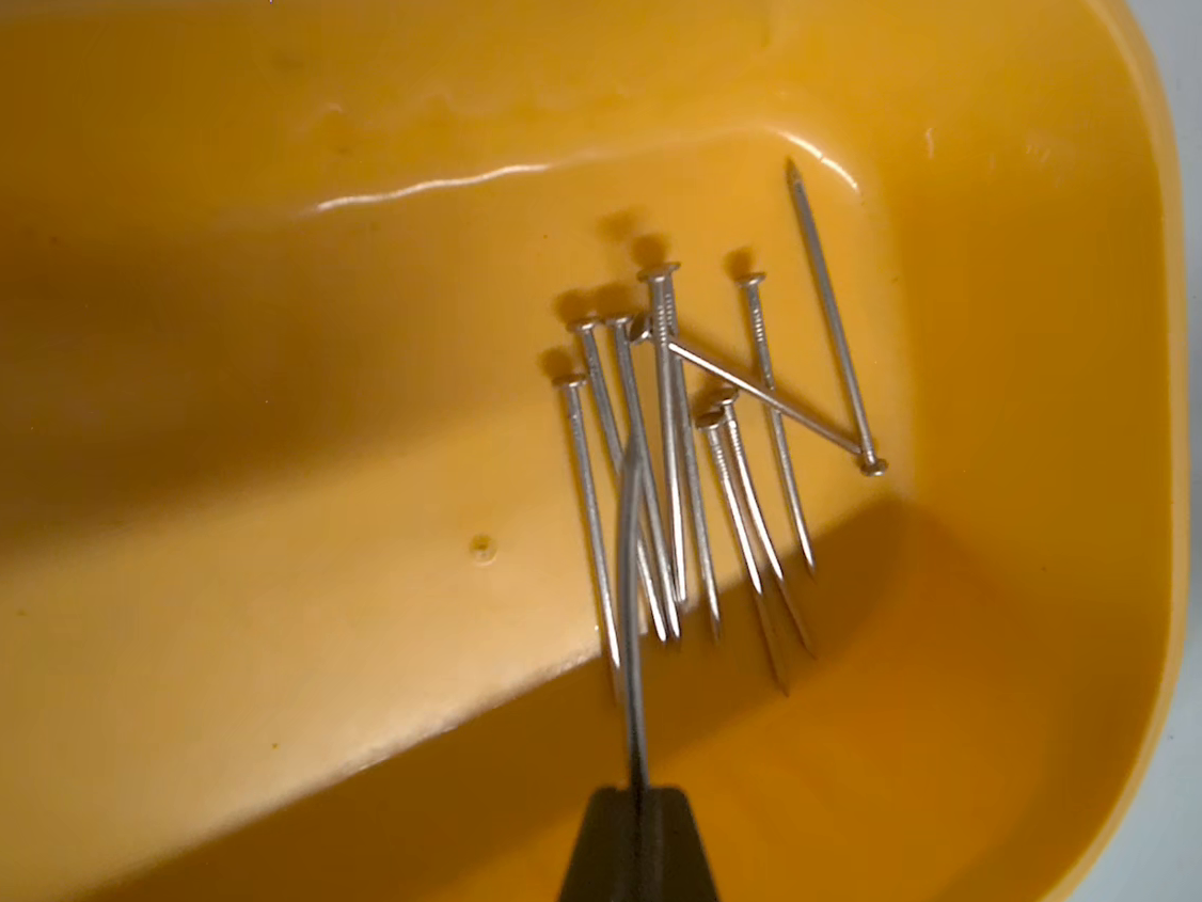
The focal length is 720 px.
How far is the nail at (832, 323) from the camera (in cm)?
16.7
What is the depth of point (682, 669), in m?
0.169
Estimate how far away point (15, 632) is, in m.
0.111
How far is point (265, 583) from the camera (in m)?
0.126
